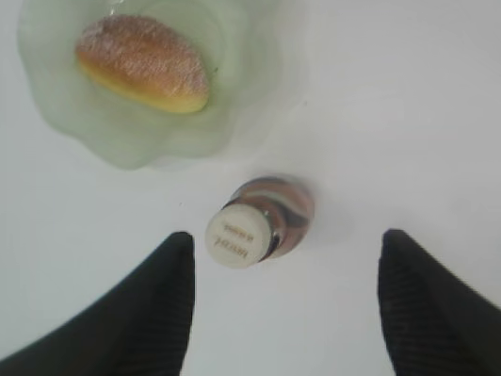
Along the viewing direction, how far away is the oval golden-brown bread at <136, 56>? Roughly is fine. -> About 35 centimeters.
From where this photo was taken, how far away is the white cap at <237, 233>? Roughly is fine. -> About 23 centimeters.
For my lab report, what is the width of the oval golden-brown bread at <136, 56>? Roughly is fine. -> About 6 centimeters.
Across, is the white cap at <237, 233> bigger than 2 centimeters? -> Yes.
